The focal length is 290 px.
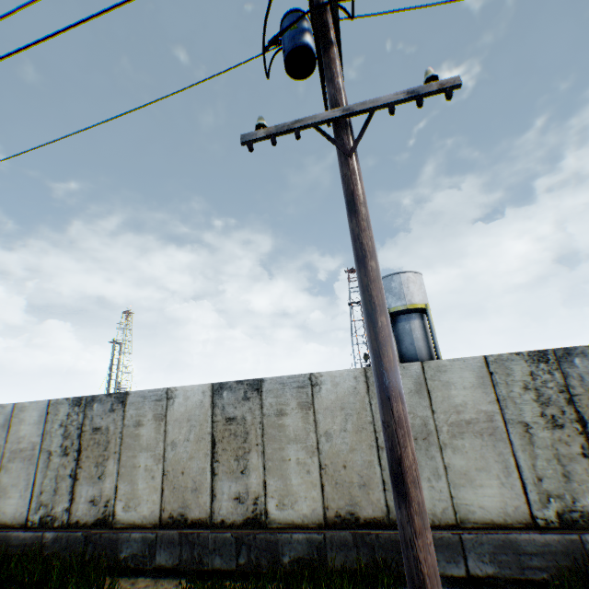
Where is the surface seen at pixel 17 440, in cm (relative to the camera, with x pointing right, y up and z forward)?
(-754, -397, 801)

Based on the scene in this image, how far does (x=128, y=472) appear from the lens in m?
7.02

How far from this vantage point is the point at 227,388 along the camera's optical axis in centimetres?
710

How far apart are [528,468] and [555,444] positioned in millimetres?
669

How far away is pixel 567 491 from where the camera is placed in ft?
16.8

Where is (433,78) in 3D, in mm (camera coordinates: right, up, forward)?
(1426, 2207, 3012)

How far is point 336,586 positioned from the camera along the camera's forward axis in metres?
4.99

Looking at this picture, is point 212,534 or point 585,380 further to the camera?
point 212,534

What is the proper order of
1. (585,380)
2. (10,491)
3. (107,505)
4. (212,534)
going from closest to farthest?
(585,380) < (212,534) < (107,505) < (10,491)

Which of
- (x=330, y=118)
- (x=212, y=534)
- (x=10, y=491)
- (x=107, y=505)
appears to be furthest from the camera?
(x=10, y=491)

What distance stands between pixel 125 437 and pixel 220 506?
296cm

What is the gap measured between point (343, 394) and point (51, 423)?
25.7 ft

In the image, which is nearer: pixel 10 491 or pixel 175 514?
pixel 175 514

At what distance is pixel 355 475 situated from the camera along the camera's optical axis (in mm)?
5926

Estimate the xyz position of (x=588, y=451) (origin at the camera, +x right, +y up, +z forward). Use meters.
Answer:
(5.21, -2.78, 5.22)

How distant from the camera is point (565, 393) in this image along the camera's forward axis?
5559mm

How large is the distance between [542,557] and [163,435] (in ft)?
25.2

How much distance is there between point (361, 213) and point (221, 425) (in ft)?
19.9

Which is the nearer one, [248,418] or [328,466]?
[328,466]

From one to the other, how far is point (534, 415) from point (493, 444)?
0.93 m

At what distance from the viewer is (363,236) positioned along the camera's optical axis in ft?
8.89

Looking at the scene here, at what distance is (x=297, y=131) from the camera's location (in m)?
3.22

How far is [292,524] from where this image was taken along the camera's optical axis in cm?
592
